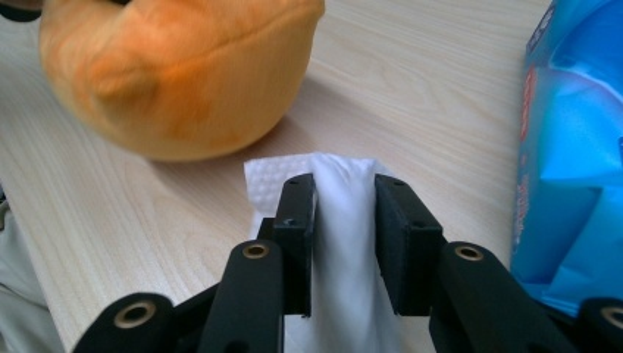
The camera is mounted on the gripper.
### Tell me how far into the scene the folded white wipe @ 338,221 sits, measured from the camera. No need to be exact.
0.09 meters, roughly.

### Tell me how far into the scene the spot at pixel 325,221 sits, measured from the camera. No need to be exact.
0.09 meters, roughly.

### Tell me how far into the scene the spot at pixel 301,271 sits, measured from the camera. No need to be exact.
0.07 meters, roughly.

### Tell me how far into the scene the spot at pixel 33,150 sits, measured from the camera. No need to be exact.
0.23 meters, roughly.

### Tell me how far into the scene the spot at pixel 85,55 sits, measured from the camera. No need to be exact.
0.12 meters, roughly.

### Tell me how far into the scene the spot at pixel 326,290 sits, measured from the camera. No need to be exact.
0.08 meters, roughly.

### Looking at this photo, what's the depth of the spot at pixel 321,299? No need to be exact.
It's 0.09 meters away.

